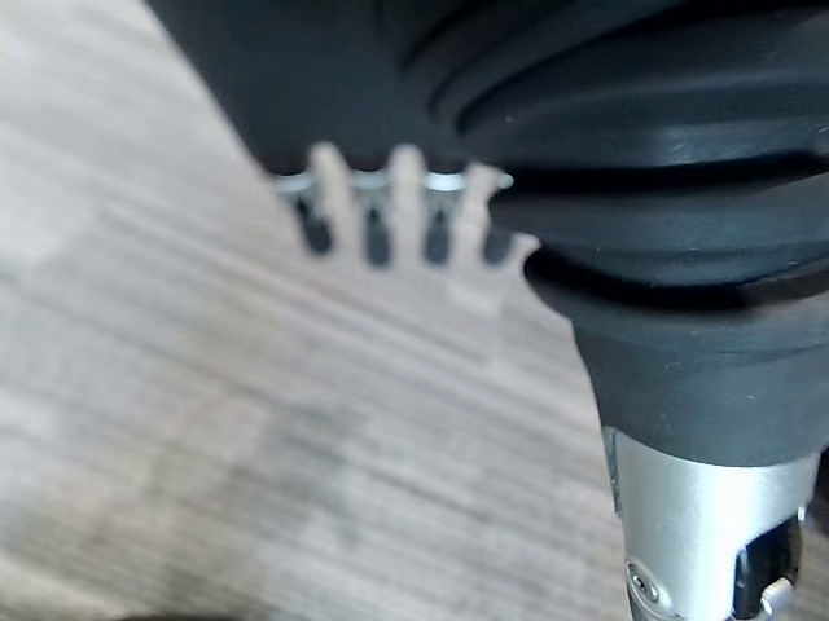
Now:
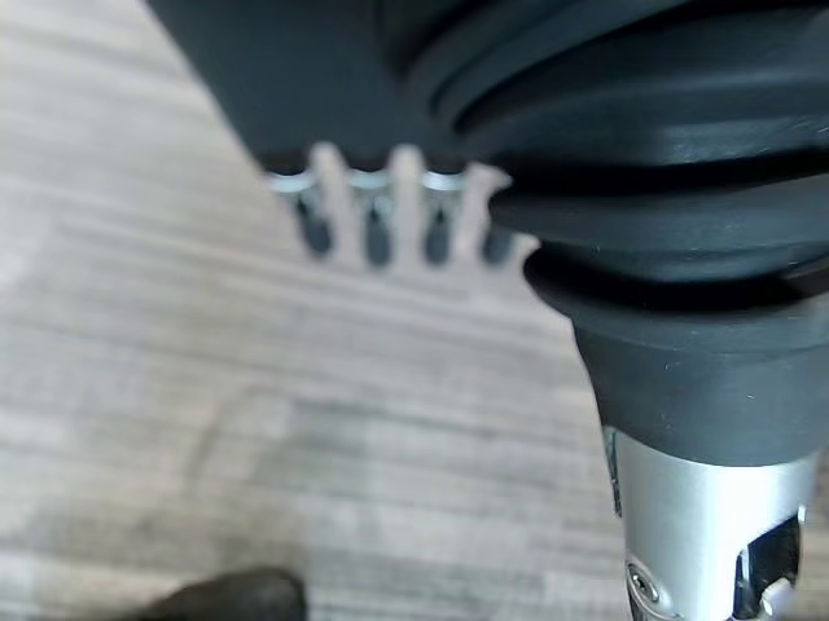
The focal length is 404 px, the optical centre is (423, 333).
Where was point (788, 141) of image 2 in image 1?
on the gripper
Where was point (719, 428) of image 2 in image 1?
on the gripper
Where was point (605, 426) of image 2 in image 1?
on the gripper
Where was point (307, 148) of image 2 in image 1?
on the gripper
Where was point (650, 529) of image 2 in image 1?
on the gripper
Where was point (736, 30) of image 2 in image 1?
on the gripper
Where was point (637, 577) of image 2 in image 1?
on the gripper
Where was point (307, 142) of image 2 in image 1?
on the gripper
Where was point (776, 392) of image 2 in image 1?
on the gripper
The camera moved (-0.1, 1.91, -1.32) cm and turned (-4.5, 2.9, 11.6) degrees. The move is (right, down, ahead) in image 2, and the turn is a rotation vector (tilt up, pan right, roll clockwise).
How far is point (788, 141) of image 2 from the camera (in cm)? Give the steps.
Same point in image 1: it moves with the camera, so can't triangulate
Estimated depth ≈ 5.2 cm
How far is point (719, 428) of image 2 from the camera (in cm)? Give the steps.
Same point in image 1: it moves with the camera, so can't triangulate
Estimated depth ≈ 7.9 cm
